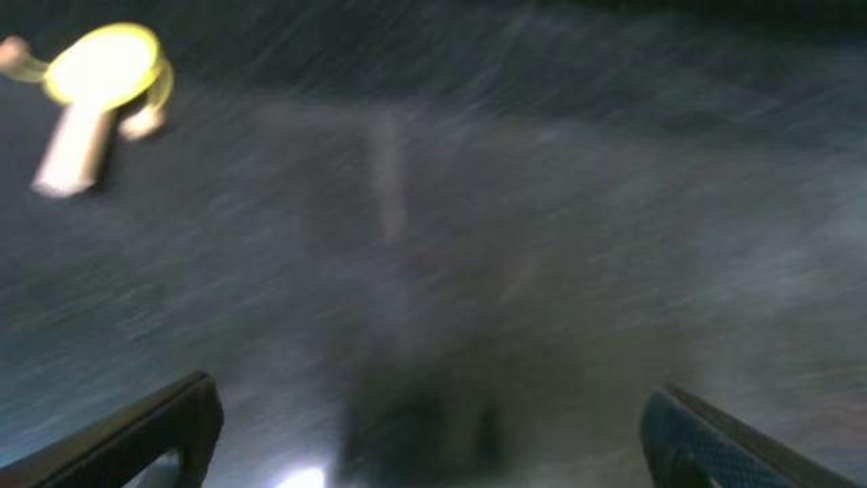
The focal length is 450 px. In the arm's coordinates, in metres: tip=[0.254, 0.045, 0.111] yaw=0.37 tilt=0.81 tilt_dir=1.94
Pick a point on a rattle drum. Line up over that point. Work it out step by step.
Rattle drum: pixel (94, 88)
Where the gripper would land: (431, 388)
Gap right in the picture ≈ -0.189 m
Gap up in the picture ≈ 0.151 m
Picture right, in the arm's axes = (cos(yaw), sin(yaw)) = (cos(0.37), sin(0.37)) = (0.932, 0.362)
Picture up, in the arm's axes = (-sin(yaw), cos(yaw)) = (-0.362, 0.932)
Move = gap right * picture right + gap up * picture up = -0.189 * (0.932, 0.362) + 0.151 * (-0.362, 0.932) = (-0.231, 0.072) m
Goal = tip + move = (0.254, 0.045) + (-0.231, 0.072) = (0.023, 0.117) m
Length of the move = sqrt((-0.231)^2 + 0.072^2) = 0.242 m
Lined up before moving (within 0.02 m)? 0.242 >= 0.02, so no
